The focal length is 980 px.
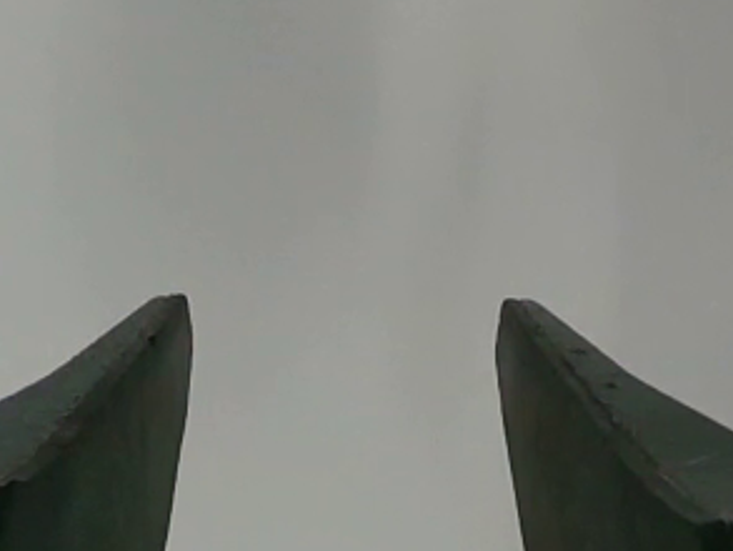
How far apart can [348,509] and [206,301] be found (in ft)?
0.366

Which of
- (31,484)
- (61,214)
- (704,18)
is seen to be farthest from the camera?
(61,214)

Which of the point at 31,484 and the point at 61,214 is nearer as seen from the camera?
the point at 31,484

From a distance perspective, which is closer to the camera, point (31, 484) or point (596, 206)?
point (31, 484)

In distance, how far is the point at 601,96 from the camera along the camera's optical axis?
0.402 metres

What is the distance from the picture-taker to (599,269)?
41.2 centimetres

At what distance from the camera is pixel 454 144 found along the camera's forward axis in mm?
412

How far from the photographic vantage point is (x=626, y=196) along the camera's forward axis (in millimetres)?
407

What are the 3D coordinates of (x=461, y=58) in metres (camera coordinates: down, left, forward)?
(-0.091, -0.040, 0.407)

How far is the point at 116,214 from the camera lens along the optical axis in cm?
43.6

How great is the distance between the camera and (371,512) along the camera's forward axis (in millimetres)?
440

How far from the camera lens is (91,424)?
0.310 ft

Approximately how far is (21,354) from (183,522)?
0.352 ft

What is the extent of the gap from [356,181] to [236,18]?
88 millimetres

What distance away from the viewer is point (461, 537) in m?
0.437

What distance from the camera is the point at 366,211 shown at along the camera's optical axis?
42.1 centimetres

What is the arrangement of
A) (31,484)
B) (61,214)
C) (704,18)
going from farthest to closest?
1. (61,214)
2. (704,18)
3. (31,484)

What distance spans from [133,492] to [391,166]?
1.031 feet

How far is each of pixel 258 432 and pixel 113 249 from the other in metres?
0.104

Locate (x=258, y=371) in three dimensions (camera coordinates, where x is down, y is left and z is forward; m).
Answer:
(0.042, 0.048, 0.438)

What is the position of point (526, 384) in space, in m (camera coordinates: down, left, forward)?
(0.014, -0.020, 0.127)

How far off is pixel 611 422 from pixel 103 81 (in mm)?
374
